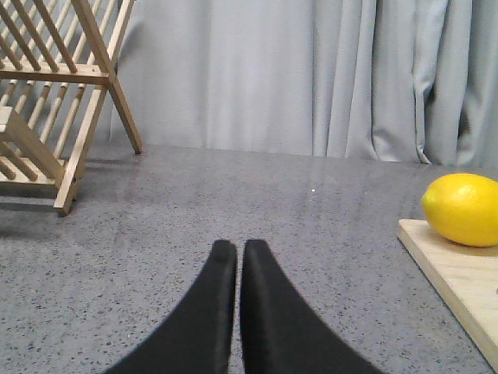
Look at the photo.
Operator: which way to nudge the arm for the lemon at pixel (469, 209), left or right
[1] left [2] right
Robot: 2
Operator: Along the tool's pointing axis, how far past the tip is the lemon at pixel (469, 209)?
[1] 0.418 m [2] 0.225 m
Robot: 2
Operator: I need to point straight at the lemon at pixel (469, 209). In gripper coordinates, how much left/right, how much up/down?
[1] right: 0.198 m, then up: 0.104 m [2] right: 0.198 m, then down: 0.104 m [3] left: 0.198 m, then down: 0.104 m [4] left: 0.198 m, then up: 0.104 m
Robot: 2
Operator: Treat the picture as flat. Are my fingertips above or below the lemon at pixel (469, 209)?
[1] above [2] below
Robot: 2
